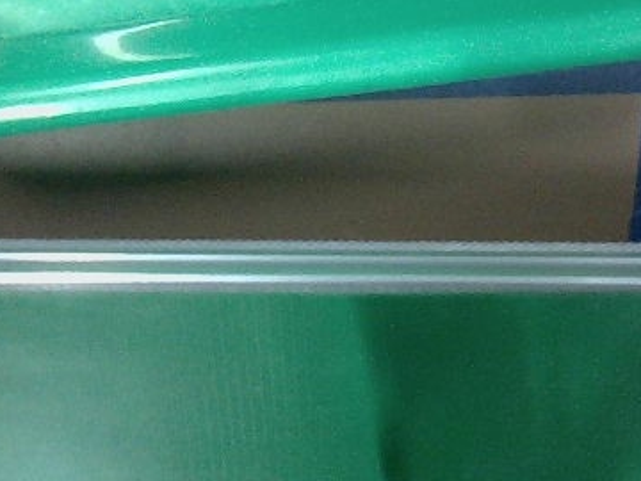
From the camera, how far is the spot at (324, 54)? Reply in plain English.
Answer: The spot at (324, 54) has a depth from the camera of 18.8cm.
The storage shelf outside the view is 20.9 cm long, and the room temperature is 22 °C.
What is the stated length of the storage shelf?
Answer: The stated length of the storage shelf is 20.9 cm.
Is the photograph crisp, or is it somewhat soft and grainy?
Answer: Somewhat soft and grainy.
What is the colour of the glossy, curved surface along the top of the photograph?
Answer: Bright green.
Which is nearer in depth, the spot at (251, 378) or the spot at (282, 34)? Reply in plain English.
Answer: Of the spot at (251, 378) and the spot at (282, 34), the lower depth value goes to the spot at (251, 378).
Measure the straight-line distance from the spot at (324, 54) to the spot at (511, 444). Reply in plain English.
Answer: As the crow flies, the spot at (324, 54) to the spot at (511, 444) is 9.4cm.
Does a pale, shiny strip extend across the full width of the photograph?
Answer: Yes, it does.
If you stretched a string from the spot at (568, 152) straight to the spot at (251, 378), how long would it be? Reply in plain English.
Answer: The estimated distance from the spot at (251, 378) to the spot at (568, 152) is 10.6cm.
